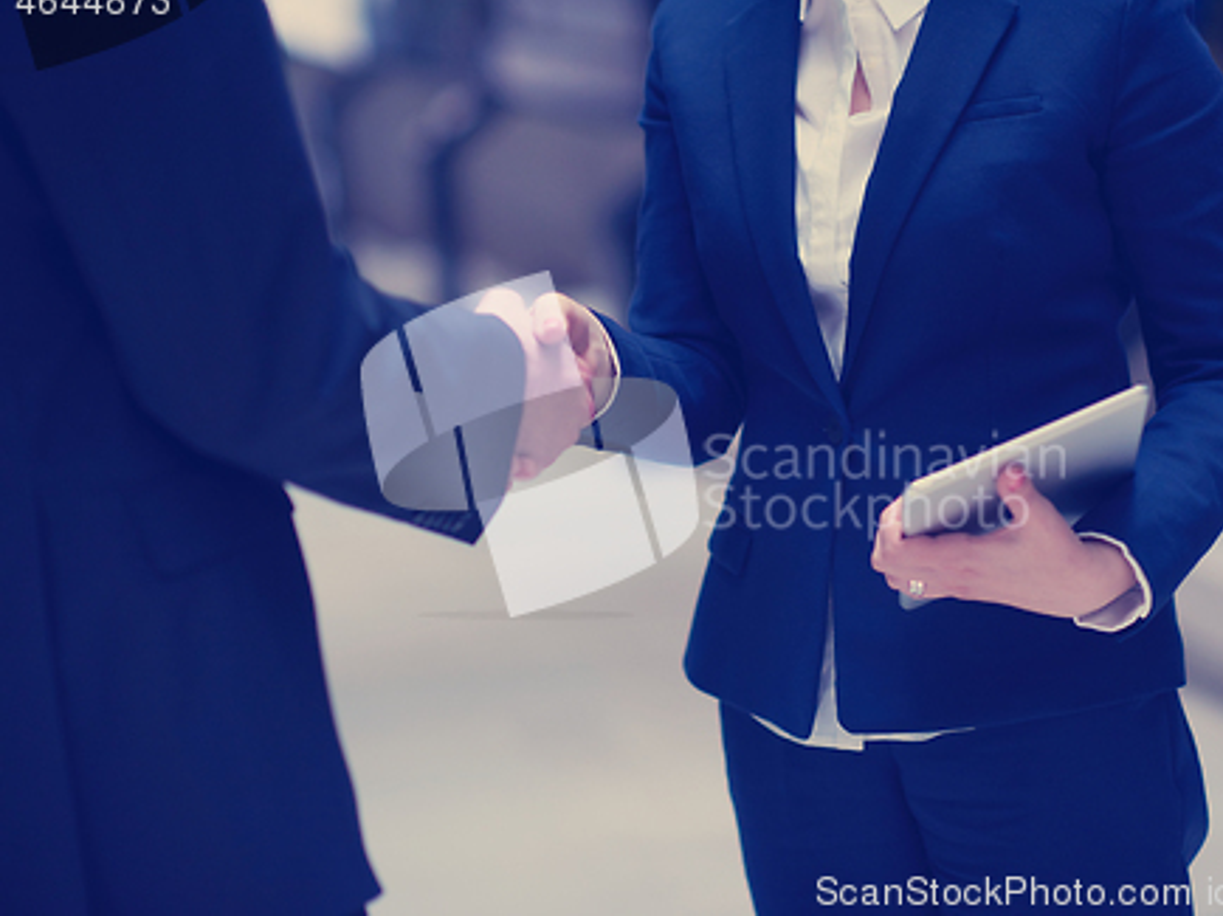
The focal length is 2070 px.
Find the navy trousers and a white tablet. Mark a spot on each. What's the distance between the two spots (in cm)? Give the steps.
Navy trousers: at (976, 815), depth ≈ 167.1 cm
White tablet: at (1046, 460), depth ≈ 149.5 cm
Gap across the image ≈ 28.9 cm
Depth gap = 167.1 - 149.5 = 17.6 cm
Straight-line distance = √(gap across the image² + depth gap²) = √(28.9² + 17.6²) = 33.8 cm
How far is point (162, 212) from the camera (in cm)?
142.9
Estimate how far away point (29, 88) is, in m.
1.392
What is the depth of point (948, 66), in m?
1.619
